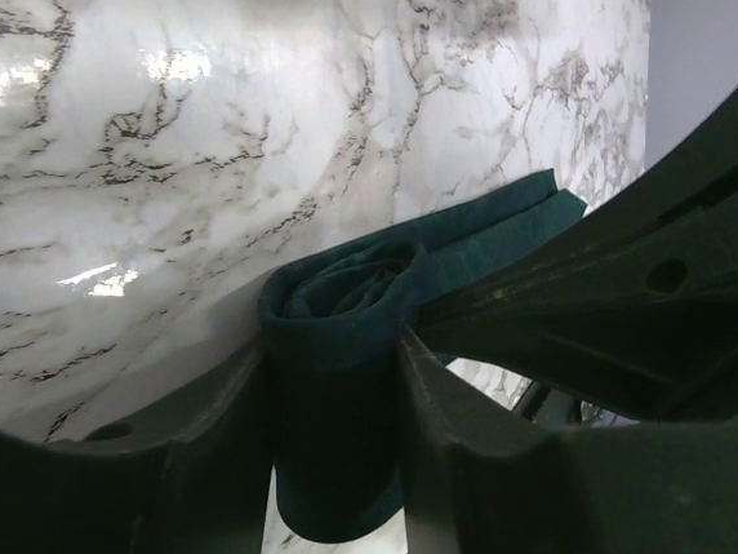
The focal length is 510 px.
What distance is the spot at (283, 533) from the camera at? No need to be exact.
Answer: roughly 7 inches
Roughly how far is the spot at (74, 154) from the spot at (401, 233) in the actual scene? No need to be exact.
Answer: roughly 5 inches
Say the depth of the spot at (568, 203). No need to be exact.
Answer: roughly 14 inches
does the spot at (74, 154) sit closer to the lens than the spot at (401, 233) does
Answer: yes
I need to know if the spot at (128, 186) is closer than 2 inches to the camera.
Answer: no
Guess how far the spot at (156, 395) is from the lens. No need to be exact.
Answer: roughly 5 inches
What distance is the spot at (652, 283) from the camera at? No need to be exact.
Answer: roughly 5 inches
